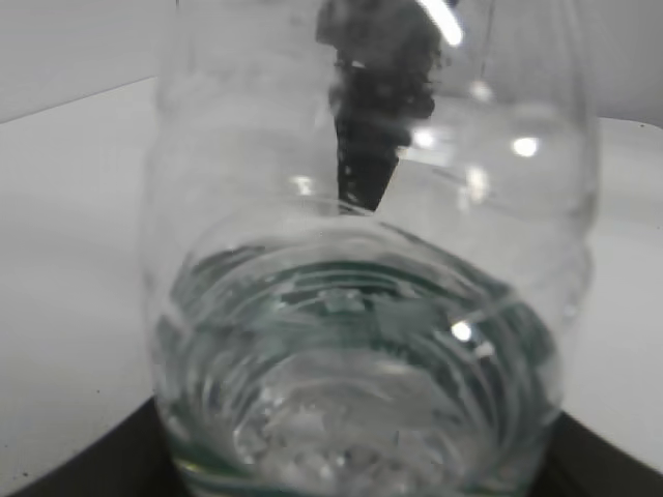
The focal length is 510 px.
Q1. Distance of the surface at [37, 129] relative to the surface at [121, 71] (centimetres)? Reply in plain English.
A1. A straight line from the surface at [121, 71] to the surface at [37, 129] would be 14.8 centimetres long.

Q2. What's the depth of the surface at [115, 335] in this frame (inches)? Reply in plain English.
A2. Relative to the camera, the surface at [115, 335] sits at a depth of 8.6 inches.

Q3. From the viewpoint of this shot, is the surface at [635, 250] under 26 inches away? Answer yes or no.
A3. yes

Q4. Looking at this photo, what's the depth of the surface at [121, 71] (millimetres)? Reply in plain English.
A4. The distance from the camera to the surface at [121, 71] is 529 millimetres.

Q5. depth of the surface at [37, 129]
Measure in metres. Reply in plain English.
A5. The camera is separated from the surface at [37, 129] by 0.408 metres.

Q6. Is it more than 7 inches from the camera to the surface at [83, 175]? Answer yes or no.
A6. yes

